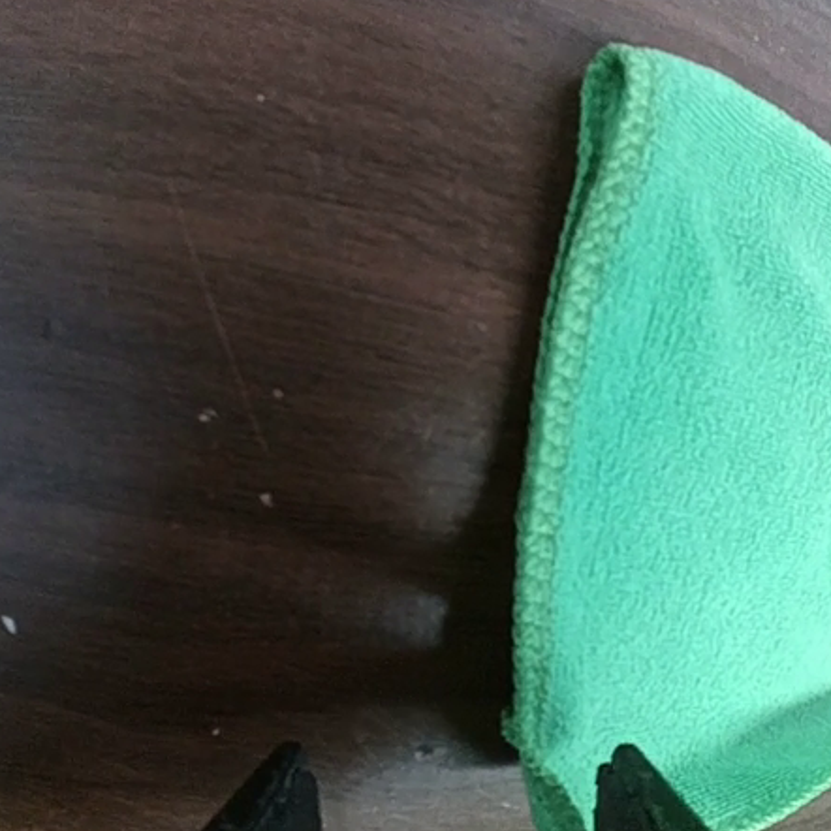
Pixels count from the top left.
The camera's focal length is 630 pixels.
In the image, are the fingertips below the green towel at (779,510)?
yes
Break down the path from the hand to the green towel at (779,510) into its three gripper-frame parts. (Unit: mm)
right 69 mm, then up 24 mm, then forward 44 mm
